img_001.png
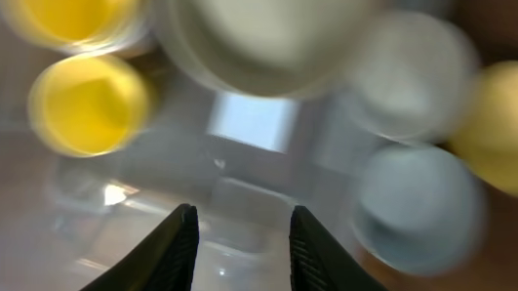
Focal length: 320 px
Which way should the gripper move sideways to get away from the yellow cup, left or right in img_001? left
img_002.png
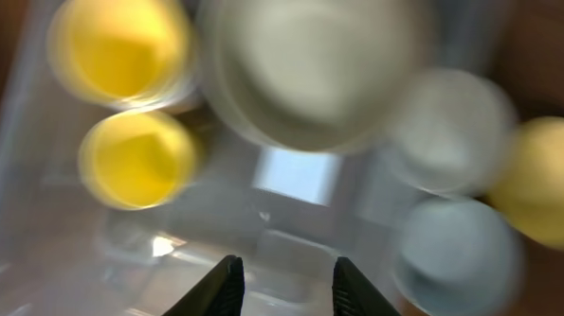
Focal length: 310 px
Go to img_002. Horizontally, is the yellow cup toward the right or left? right
